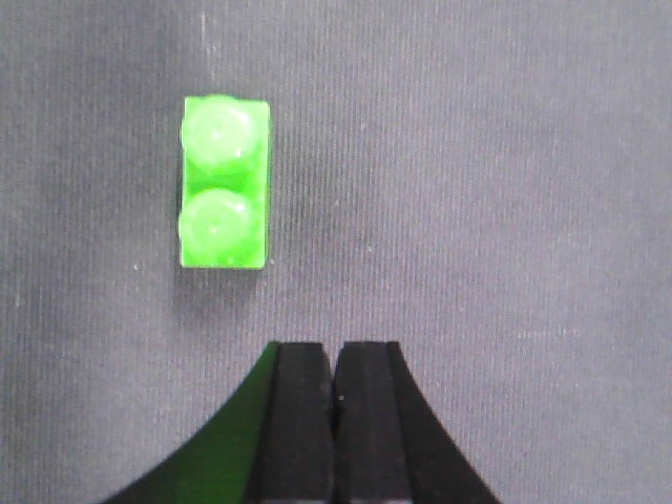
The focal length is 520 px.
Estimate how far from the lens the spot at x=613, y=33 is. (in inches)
9.2 inches
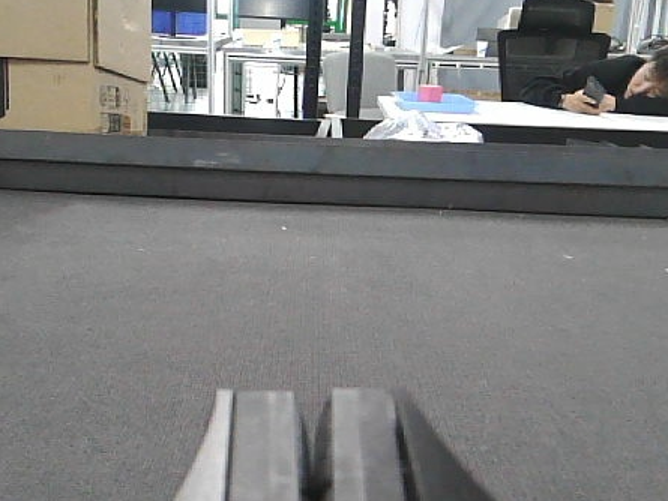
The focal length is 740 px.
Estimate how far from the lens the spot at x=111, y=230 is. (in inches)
30.7 inches
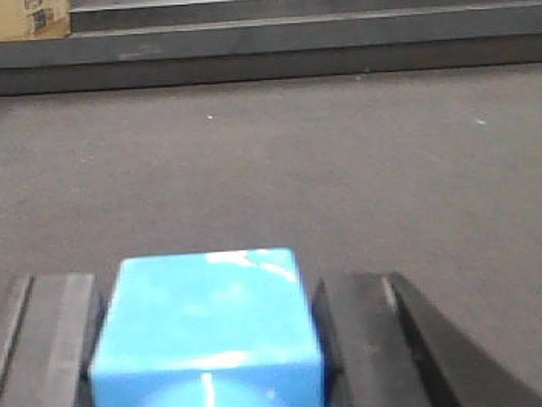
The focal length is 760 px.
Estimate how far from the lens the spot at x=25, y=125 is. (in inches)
35.1 inches
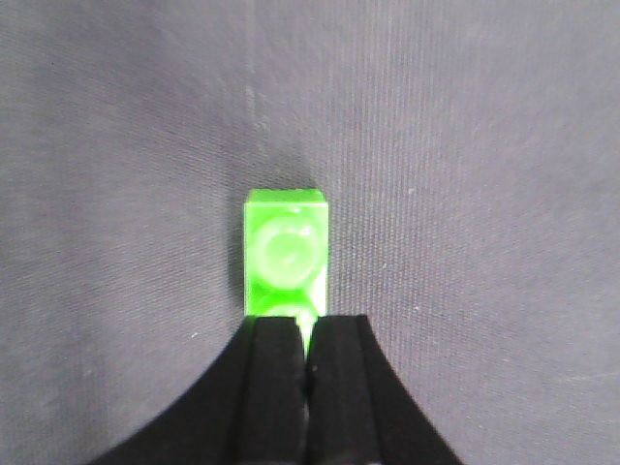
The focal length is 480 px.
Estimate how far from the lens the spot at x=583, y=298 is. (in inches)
8.3 inches
